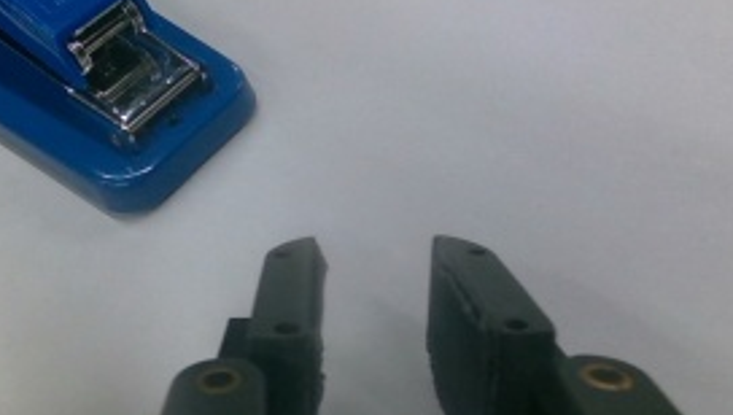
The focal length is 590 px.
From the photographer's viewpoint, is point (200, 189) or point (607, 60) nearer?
point (200, 189)

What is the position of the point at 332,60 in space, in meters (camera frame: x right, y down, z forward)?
(-0.010, -0.040, 0.164)

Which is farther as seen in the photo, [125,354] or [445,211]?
[445,211]

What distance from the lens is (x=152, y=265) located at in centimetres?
12.9

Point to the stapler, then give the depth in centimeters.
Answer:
(41, 49), 12.4 centimeters

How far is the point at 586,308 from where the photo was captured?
0.126m

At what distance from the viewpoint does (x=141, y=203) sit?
0.132 metres

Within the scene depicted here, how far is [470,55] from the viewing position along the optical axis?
0.542ft

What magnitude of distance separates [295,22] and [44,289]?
0.100 meters

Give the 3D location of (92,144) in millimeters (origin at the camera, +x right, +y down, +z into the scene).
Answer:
(-64, -15, 133)

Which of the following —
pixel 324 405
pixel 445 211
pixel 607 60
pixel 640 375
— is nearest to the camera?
pixel 640 375

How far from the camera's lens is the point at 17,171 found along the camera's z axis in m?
0.142

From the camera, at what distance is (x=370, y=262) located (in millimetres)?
130

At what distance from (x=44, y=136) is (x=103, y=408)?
67 millimetres

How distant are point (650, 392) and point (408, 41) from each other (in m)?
0.122

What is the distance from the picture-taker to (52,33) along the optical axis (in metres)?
0.118

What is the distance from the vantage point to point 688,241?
13.5cm

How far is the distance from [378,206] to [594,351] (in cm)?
5.6
